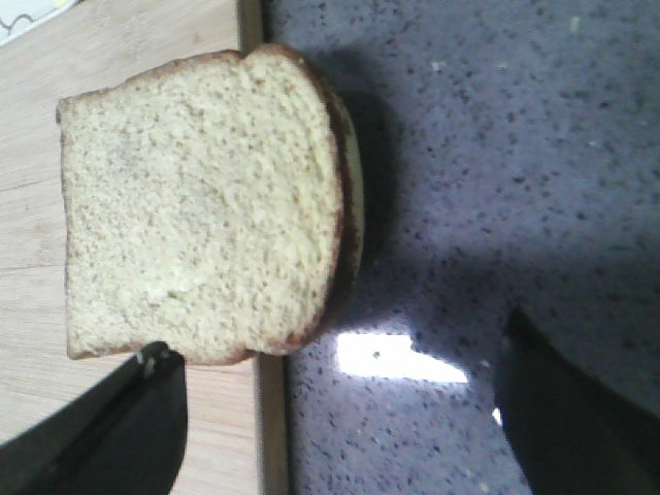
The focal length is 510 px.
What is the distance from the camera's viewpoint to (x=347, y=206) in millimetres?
159

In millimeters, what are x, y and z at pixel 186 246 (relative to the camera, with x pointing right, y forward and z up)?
(-52, 189, -4)

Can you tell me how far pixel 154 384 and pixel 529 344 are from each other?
75mm

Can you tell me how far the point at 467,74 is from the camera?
171 millimetres

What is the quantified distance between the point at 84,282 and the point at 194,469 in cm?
9.2

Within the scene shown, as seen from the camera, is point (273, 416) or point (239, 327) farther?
point (273, 416)

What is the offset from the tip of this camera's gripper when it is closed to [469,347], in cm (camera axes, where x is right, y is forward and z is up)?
(4.4, 5.0, -0.4)

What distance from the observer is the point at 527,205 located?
0.521 ft

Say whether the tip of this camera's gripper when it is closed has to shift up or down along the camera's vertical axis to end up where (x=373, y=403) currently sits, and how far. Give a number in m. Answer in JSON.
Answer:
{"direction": "down", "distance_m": 0.029}

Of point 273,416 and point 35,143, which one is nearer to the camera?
point 273,416

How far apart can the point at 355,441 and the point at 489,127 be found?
0.395 ft

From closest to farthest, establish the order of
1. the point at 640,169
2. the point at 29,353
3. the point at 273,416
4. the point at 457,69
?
1. the point at 640,169
2. the point at 457,69
3. the point at 273,416
4. the point at 29,353

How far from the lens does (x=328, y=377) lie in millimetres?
194

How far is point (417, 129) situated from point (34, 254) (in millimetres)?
218

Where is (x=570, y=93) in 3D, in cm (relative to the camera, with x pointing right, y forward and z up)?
(7.3, 15.4, 4.3)

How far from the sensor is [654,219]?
0.464 feet

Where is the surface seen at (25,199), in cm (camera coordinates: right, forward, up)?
(-16.6, 28.3, 2.0)

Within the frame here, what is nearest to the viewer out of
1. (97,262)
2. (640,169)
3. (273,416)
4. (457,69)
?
(640,169)

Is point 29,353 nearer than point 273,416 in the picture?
No

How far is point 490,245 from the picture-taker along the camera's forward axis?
164 millimetres

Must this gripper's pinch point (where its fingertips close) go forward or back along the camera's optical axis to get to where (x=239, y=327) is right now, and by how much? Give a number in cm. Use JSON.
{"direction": "forward", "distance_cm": 5.8}

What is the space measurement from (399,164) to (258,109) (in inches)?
2.10

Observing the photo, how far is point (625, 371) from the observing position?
0.143 m

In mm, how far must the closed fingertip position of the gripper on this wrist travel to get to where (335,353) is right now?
78

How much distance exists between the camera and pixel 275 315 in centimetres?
16.7

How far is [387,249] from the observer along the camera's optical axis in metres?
0.184

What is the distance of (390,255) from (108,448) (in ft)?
0.393
